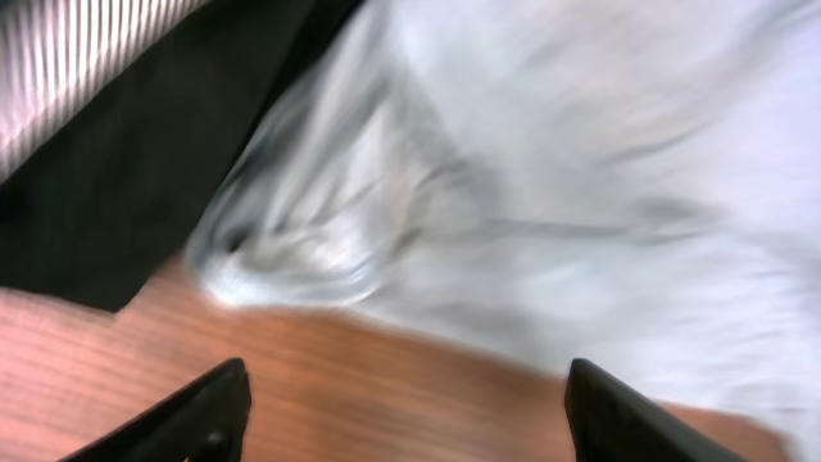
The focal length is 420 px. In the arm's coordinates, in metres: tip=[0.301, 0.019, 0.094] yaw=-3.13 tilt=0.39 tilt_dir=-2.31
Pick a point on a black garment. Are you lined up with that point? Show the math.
Black garment: at (104, 199)
Spot straight below the gripper: (349, 265)
Gap right in the picture ≈ -0.074 m
Gap up in the picture ≈ 0.038 m
Picture right, in the arm's axes = (cos(yaw), sin(yaw)) = (cos(-3.13), sin(-3.13)) = (-1.000, -0.012)
Picture up, in the arm's axes = (-sin(yaw), cos(yaw)) = (0.012, -1.000)
Move = gap right * picture right + gap up * picture up = -0.074 * (-1.000, -0.012) + 0.038 * (0.012, -1.000) = (0.074, -0.037) m
Target = tip + move = (0.301, 0.019) + (0.074, -0.037) = (0.375, -0.018) m
Length of the move = sqrt(0.074^2 + (-0.037)^2) = 0.083 m
Lined up (within 0.02 m)? 0.083 >= 0.02, so no
